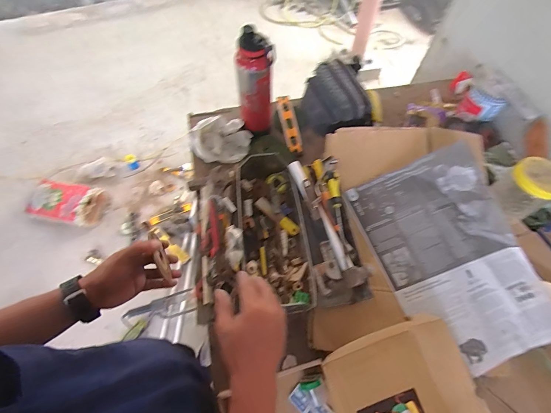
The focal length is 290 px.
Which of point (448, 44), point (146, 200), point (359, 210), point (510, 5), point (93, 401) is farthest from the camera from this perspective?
point (146, 200)

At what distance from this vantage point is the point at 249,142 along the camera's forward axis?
0.869 meters

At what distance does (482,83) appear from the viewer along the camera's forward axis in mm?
850

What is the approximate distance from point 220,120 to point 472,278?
74.2 centimetres

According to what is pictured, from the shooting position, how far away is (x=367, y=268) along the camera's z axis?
602 millimetres

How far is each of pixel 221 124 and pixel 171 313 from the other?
1046mm

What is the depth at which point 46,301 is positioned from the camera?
406 mm

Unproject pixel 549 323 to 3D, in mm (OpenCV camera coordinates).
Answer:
(567, 243, 591)

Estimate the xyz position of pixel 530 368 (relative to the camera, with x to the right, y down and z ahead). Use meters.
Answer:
(0.521, 0.331, 0.582)

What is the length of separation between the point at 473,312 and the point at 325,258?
0.325 m

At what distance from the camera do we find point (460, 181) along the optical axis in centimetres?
66.6

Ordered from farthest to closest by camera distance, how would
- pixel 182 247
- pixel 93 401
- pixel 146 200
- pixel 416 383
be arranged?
pixel 146 200, pixel 182 247, pixel 416 383, pixel 93 401

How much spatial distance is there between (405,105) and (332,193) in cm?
53.8

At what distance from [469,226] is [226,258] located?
1.854ft

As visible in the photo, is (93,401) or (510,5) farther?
(510,5)

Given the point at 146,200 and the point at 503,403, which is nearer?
the point at 503,403

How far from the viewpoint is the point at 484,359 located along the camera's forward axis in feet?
1.855

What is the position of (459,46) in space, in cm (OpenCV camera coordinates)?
(65.7, -57.3, 102.1)

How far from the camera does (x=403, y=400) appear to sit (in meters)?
0.539

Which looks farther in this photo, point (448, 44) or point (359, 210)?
point (448, 44)

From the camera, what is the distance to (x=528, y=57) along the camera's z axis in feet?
2.619

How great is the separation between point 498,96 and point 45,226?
2377 millimetres

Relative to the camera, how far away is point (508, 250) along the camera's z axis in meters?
0.647
